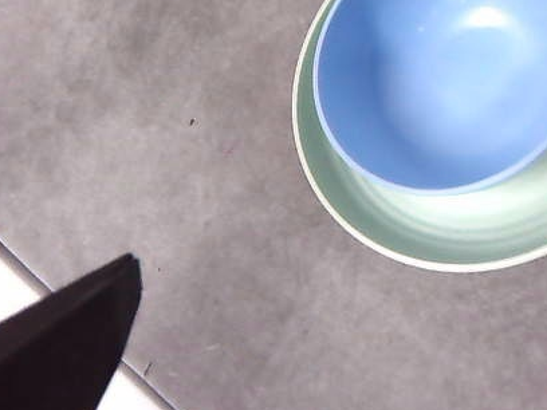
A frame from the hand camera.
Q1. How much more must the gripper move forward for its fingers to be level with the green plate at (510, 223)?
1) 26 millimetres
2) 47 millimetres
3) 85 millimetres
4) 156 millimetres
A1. 4) 156 millimetres

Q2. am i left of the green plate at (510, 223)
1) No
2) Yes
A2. 2) Yes

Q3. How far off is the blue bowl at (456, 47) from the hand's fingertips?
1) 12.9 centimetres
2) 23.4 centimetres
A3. 2) 23.4 centimetres

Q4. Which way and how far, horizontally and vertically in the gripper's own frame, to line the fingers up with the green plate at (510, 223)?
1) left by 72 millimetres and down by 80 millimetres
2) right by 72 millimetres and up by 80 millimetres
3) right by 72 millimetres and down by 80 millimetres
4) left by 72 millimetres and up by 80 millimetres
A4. 3) right by 72 millimetres and down by 80 millimetres

